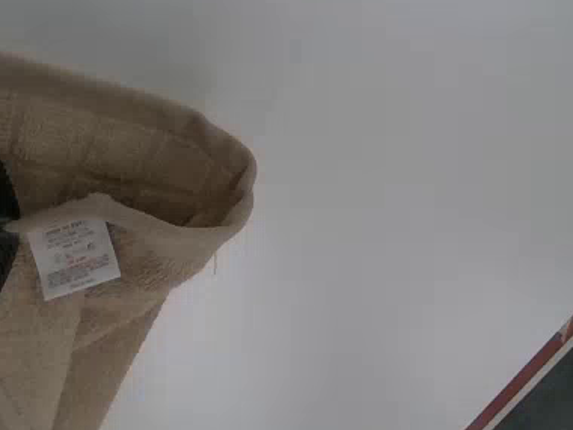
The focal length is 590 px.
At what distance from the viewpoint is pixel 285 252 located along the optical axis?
13.15 inches

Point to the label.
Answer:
(74, 257)

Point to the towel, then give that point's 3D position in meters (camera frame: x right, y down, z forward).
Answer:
(98,148), at (-0.078, -0.028, 0.240)

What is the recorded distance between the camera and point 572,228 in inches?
18.48

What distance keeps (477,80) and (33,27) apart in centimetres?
22.4

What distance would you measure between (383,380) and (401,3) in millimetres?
308

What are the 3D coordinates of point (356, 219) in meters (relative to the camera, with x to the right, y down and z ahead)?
(0.039, 0.003, 0.345)

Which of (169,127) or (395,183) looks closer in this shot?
(169,127)

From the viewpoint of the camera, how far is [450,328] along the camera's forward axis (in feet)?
1.564

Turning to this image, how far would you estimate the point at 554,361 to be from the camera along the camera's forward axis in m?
3.038

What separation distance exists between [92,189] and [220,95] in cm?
6.9

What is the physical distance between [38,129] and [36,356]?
0.376 ft

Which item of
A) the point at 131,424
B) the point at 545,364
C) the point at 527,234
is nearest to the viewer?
the point at 131,424

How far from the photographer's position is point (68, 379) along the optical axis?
299 millimetres

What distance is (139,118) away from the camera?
9.52 inches

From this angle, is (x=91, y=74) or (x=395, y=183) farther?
(x=395, y=183)

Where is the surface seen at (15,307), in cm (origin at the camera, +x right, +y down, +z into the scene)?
(-12.0, 4.1, 25.0)

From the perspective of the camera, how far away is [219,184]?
0.900 ft

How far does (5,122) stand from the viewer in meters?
0.215
